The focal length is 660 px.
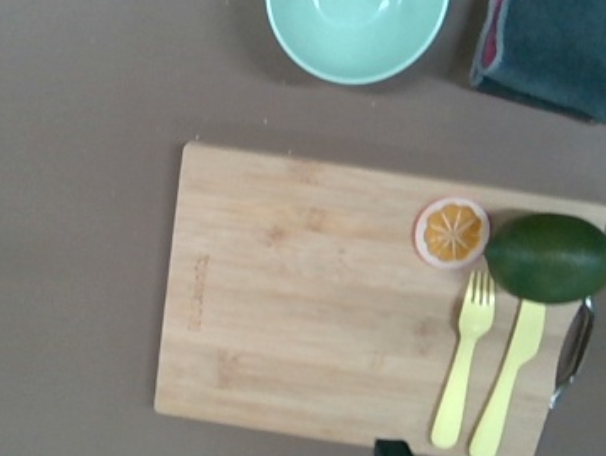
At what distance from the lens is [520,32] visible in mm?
468

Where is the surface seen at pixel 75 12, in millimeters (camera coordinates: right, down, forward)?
(-174, -164, 479)

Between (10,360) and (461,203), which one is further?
(10,360)

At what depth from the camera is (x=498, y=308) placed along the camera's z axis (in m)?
0.540

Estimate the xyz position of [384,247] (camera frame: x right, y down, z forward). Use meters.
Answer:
(0.062, 0.015, 0.525)

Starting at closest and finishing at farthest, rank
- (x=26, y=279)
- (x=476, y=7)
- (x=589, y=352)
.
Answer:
1. (x=476, y=7)
2. (x=26, y=279)
3. (x=589, y=352)

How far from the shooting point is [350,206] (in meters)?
0.515

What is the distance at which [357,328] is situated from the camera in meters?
0.545

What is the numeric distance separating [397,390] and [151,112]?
12.10 inches

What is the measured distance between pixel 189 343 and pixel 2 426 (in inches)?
8.02

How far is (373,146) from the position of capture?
0.517m

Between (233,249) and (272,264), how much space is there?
3.3 centimetres

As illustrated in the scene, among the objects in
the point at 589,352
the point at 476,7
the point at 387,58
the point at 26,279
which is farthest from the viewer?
the point at 589,352

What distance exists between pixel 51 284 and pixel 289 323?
0.205 m

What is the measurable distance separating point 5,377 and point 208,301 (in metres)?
0.205

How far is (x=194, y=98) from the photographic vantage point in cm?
50.1

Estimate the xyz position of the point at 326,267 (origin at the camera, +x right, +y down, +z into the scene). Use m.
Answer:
(0.018, 0.032, 0.529)

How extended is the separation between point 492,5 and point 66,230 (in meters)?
0.370

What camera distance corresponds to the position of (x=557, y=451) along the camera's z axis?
59.9 cm

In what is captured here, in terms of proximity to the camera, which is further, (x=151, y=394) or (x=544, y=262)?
(x=151, y=394)

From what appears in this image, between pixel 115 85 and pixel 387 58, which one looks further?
pixel 115 85

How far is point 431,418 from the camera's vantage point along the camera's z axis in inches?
22.46

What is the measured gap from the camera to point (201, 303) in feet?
1.753
